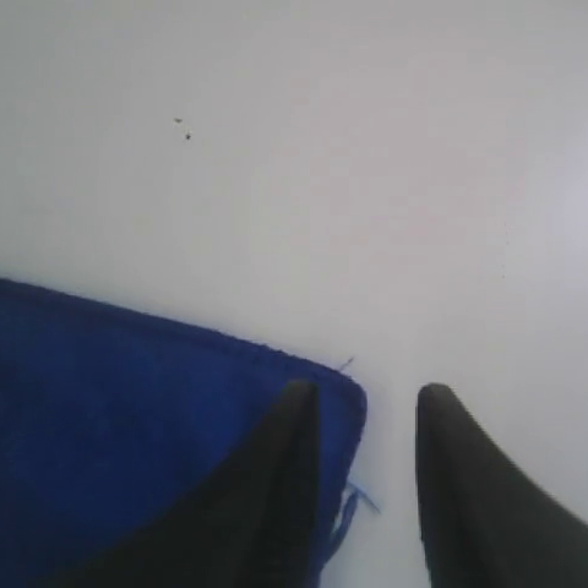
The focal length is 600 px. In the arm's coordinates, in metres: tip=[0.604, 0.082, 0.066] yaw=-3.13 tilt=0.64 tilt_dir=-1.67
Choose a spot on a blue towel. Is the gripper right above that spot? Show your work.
Blue towel: pixel (112, 407)
Spot straight below the gripper: (344, 432)
Error right in the image ≈ -0.065 m
Error up in the image ≈ 0.006 m
Image right, in the arm's axes = (cos(yaw), sin(yaw)) = (cos(-3.13), sin(-3.13)) = (-1.000, -0.012)
Image up, in the arm's axes = (-sin(yaw), cos(yaw)) = (0.012, -1.000)
Move = error right * image right + error up * image up = -0.065 * (-1.000, -0.012) + 0.006 * (0.012, -1.000) = (0.065, -0.005) m
Goal = tip + move = (0.604, 0.082) + (0.065, -0.005) = (0.669, 0.077) m
Distance to move = sqrt(0.065^2 + (-0.005)^2) = 0.065 m
Lined up (within 0.02 m)? 0.065 >= 0.02, so no
